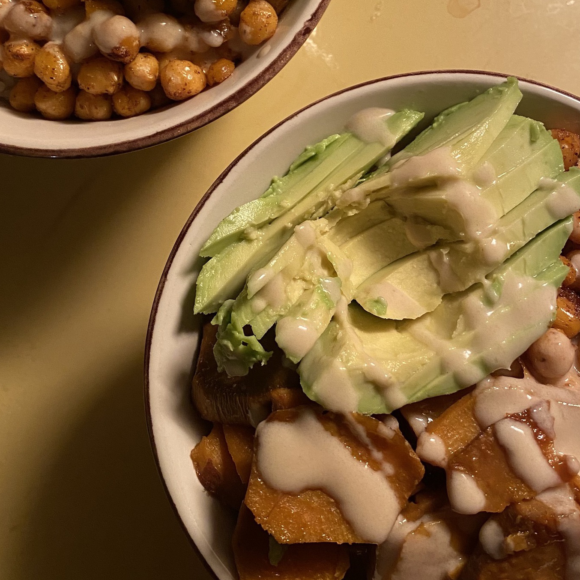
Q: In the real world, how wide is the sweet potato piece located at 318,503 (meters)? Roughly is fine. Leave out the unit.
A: 0.03
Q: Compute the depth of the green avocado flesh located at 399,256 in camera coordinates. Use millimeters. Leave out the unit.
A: 277
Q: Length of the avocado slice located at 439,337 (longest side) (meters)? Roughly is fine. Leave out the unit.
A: 0.07
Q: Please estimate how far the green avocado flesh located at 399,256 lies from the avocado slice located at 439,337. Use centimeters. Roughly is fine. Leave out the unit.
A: 2
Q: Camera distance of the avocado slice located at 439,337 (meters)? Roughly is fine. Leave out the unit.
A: 0.27
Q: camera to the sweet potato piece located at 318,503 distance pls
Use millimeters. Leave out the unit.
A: 261
